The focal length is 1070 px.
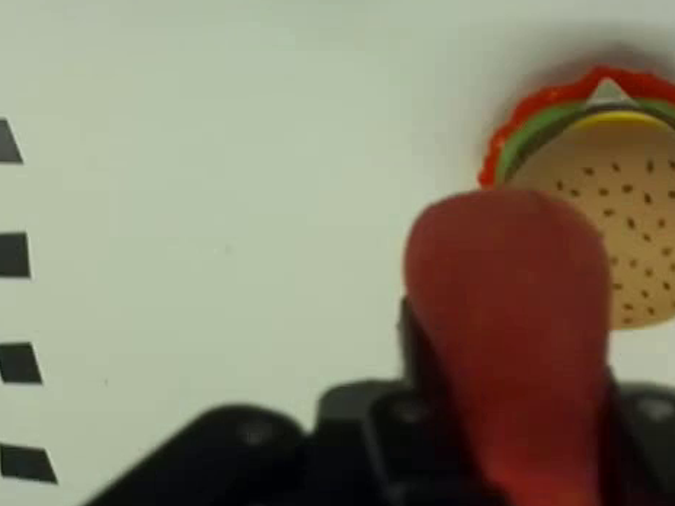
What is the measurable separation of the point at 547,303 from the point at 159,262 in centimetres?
27.2

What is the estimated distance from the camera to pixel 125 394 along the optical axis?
0.437m

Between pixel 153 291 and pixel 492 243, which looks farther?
pixel 153 291

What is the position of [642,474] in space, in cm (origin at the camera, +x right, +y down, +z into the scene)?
(3.4, 2.5, 12.4)

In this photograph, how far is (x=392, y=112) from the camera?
0.365 metres

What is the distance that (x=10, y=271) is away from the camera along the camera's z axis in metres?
0.417

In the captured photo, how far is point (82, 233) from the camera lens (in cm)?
40.4

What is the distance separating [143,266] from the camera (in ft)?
1.335

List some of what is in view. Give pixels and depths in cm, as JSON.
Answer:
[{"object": "orange plushie", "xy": [514, 285], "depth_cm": 15.4}]

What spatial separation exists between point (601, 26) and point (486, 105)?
4.4 cm

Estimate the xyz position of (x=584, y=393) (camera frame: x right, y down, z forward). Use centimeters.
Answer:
(3.2, 1.8, 14.2)

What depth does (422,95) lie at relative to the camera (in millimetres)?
361

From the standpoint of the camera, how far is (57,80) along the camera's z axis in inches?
14.84

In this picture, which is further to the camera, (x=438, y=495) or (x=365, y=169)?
(x=365, y=169)

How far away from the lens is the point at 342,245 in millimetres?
391

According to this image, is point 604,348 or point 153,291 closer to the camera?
point 604,348

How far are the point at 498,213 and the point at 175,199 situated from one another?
24.4 centimetres
